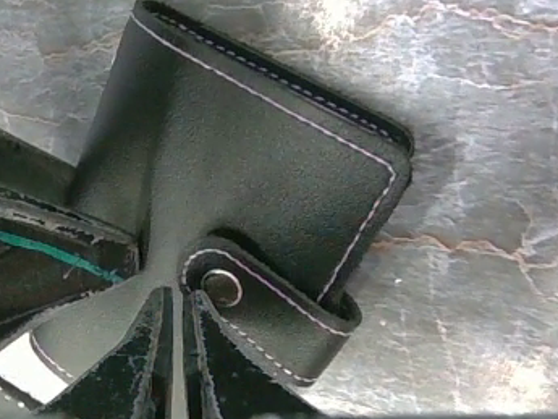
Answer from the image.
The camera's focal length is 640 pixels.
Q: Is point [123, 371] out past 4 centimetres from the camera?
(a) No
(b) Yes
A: b
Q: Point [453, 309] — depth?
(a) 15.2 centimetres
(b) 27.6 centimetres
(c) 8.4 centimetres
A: a
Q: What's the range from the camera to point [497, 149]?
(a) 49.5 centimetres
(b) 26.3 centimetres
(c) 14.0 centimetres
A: c
